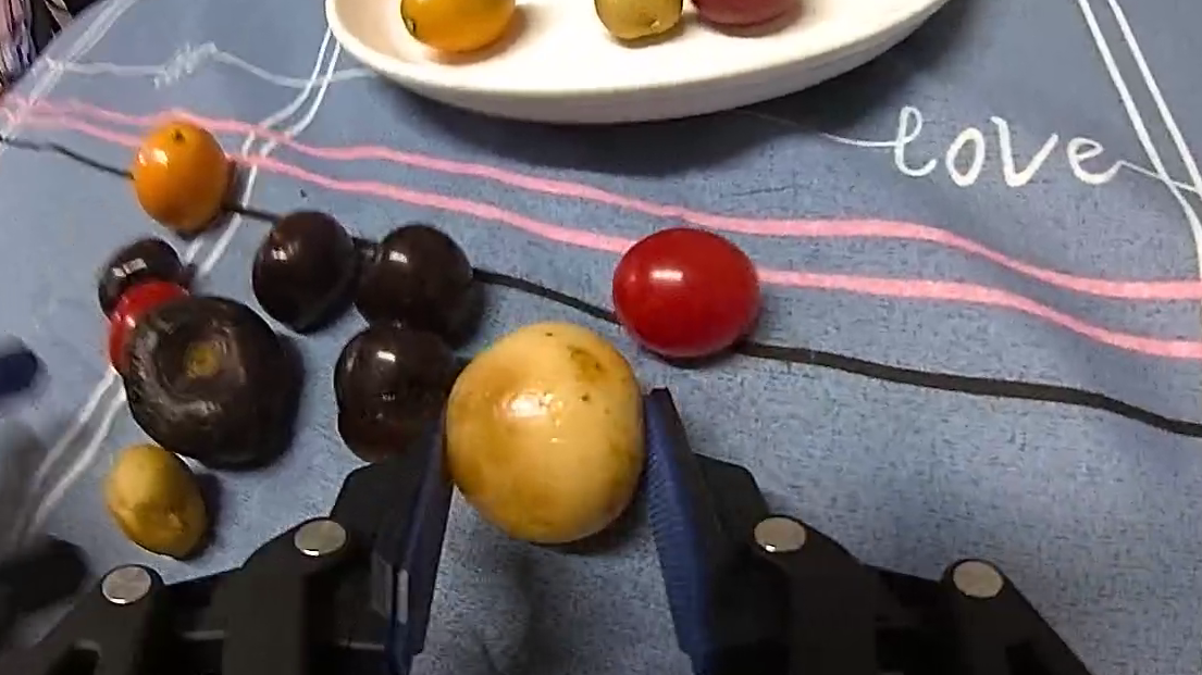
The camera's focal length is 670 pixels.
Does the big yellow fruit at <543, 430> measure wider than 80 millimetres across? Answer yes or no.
No.

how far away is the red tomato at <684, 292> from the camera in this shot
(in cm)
Somewhere near 13.0 centimetres.

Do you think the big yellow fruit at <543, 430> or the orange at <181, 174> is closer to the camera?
The big yellow fruit, by the look of it.

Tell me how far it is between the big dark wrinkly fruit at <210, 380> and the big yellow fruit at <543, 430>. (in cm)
Roughly 9.3 centimetres in a straight line.

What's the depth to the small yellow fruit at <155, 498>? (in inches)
Close to 5.1 inches.

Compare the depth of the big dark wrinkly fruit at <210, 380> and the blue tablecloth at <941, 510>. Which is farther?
The big dark wrinkly fruit, I'd say.

